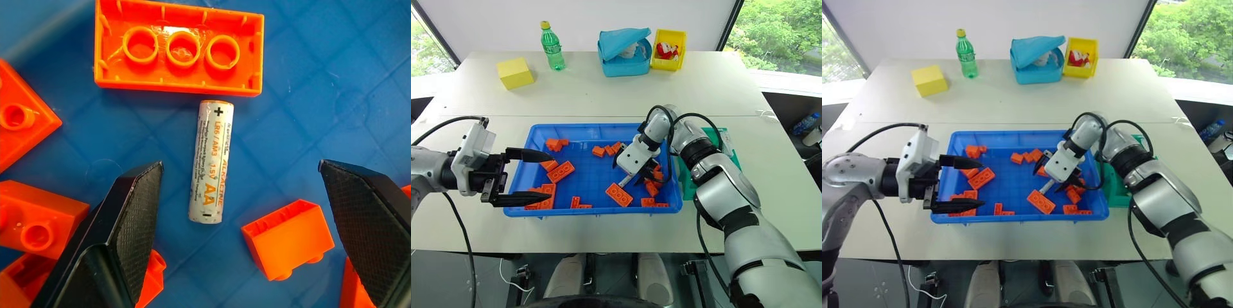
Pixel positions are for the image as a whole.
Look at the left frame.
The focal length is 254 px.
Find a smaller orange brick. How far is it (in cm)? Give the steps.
Location: (287, 239)
Edge pixels: (275, 211), (302, 263)
Size in pixels = sqrt((302 - 275)^2 + (263 - 211)^2) = 59 px
Actual size ≈ 2.5 cm
Depth = focal length * actual size / size in pixels = 254 * 2.5 / 59 = 10.8 cm
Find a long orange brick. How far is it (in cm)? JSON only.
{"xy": [179, 47], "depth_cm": 9.8}
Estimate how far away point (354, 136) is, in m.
0.131
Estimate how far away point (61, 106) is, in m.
0.100
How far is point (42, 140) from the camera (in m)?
0.093
